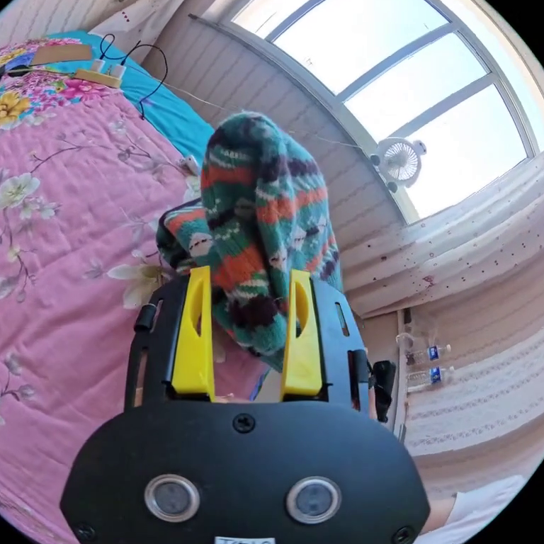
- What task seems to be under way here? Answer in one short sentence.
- Someone seems to be using the gripper to pick up or move a piece of fabric over a bed.
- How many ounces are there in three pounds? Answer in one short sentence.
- There are 48 ounces in three pounds.
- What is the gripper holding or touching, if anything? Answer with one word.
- Fabric
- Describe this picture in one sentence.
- A black gripper with yellow fingers is in front of a colourful patterned knit item in a bedroom with a pink floral bedspread, a large window and a small white fan.
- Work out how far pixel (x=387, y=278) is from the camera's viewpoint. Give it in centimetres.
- roughly 109.2 cm
